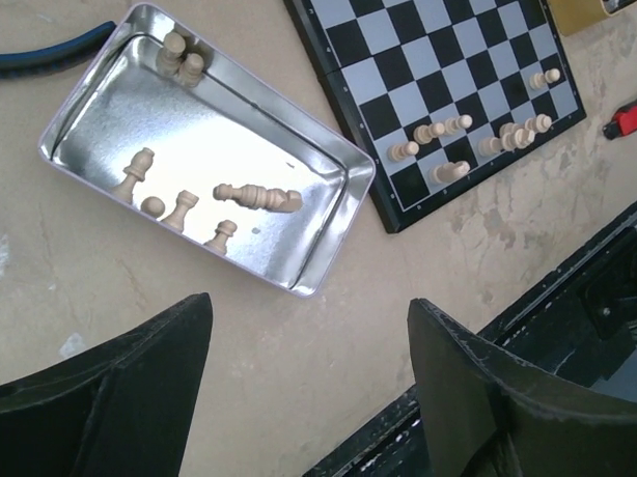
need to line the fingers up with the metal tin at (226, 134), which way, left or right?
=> Left.
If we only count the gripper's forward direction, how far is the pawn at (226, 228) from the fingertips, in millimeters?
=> 138 mm.
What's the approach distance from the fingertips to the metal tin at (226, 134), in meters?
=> 0.194 m.
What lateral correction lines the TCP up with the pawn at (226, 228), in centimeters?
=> Left by 6.9 cm.
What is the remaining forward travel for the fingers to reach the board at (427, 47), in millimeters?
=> 305 mm.
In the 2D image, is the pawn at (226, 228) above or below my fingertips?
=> Above.
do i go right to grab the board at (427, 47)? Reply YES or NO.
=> YES.
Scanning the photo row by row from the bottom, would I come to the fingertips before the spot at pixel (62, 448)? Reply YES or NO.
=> NO.
